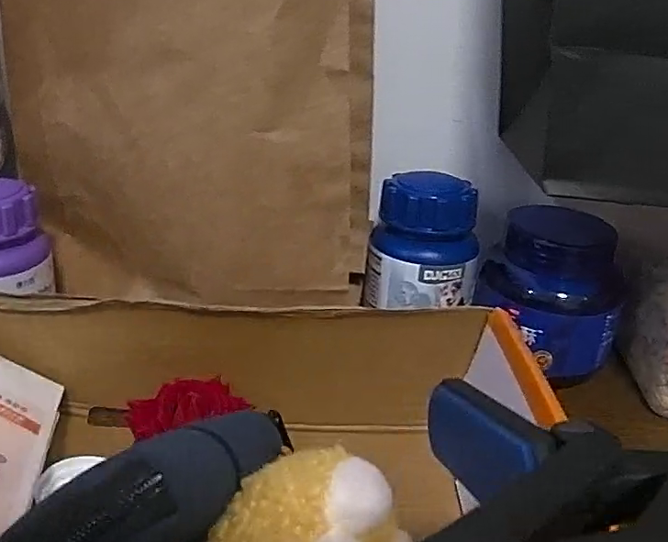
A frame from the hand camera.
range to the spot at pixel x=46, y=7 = 32.3 cm
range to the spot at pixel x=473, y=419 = 11.6 cm
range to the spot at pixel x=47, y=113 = 34.6 cm
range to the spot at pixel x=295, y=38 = 31.0 cm
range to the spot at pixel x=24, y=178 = 37.0 cm
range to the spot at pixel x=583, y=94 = 26.8 cm
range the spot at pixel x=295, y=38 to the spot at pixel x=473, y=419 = 24.1 cm
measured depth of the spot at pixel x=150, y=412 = 28.6 cm
